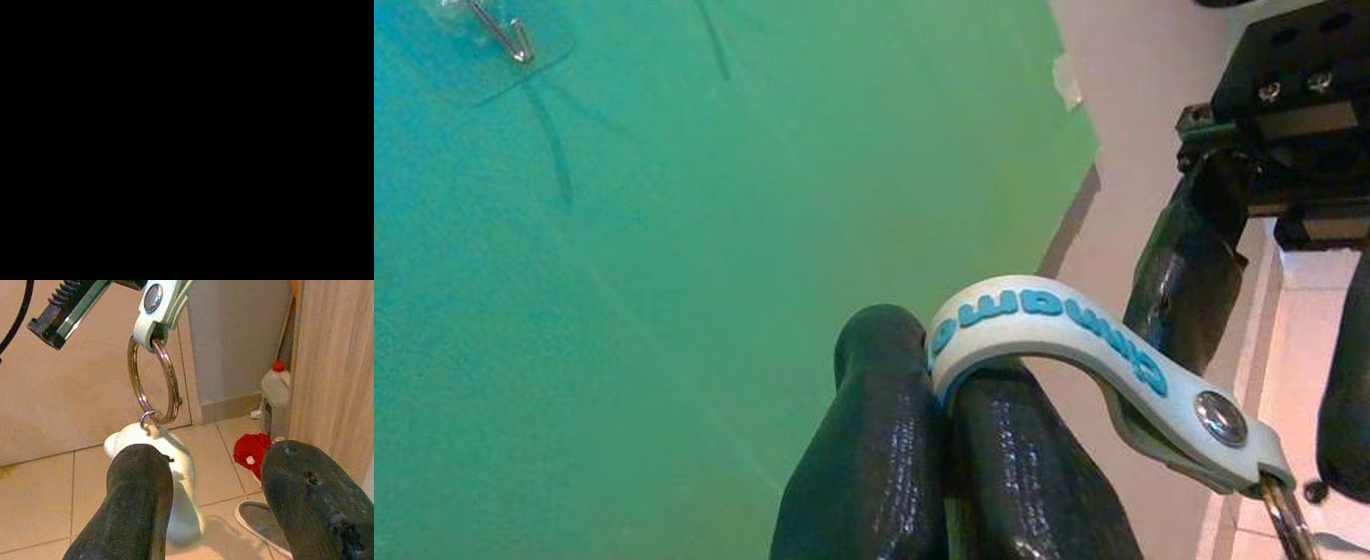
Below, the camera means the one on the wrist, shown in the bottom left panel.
distance from point (x=138, y=553) to point (x=304, y=343)?
(A) 417 mm (B) 872 mm
(B)
From the camera's point of view, is point (x=271, y=473) more than 56 mm away?
(A) Yes (B) No
(A)
Taking depth into account, what's the distance between point (x=307, y=304) and point (x=74, y=500)?
(A) 1815 mm (B) 2649 mm (C) 852 mm (D) 1244 mm
(C)
